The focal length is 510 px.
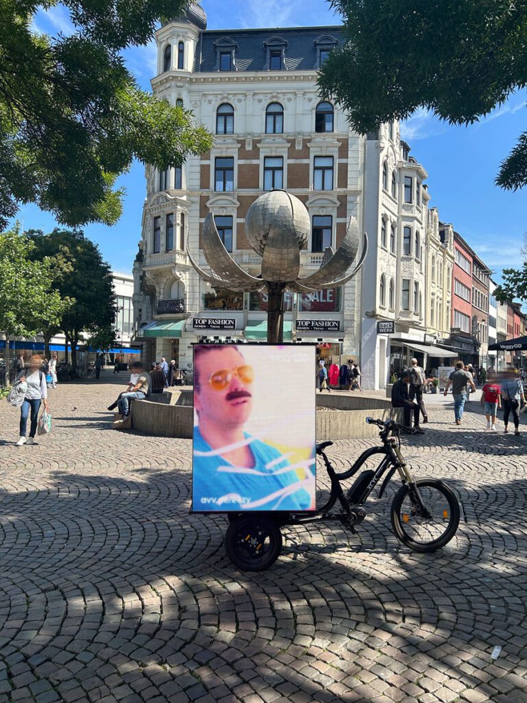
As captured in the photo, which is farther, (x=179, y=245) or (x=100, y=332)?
(x=100, y=332)

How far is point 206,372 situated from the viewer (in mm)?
3955

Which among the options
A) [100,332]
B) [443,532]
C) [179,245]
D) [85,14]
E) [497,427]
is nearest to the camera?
[443,532]

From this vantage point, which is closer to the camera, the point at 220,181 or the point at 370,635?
the point at 370,635

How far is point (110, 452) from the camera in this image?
8.91 m

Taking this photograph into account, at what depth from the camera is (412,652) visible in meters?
3.06

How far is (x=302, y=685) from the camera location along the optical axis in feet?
9.04

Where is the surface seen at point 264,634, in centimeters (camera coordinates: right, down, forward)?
(1, 179, 323)

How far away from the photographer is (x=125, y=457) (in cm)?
854

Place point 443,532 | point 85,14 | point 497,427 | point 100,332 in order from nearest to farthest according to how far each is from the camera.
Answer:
point 443,532, point 85,14, point 497,427, point 100,332

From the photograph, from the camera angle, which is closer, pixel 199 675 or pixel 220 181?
pixel 199 675

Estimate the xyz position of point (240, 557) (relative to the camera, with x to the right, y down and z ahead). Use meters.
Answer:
(-0.19, 1.69, 4.16)

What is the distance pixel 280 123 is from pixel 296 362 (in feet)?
102

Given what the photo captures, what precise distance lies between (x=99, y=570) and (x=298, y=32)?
3624 centimetres

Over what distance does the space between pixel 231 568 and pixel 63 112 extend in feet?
23.6

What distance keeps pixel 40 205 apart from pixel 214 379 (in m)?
7.15

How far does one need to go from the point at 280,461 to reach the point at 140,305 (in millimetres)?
51153

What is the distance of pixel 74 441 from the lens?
32.7 feet

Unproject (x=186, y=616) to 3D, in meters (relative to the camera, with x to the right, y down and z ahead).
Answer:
(-0.52, 1.79, 3.43)

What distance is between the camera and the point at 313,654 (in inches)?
119

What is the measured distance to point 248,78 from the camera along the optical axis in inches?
1230

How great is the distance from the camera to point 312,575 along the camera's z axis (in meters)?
4.09

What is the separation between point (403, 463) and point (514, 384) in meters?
8.28
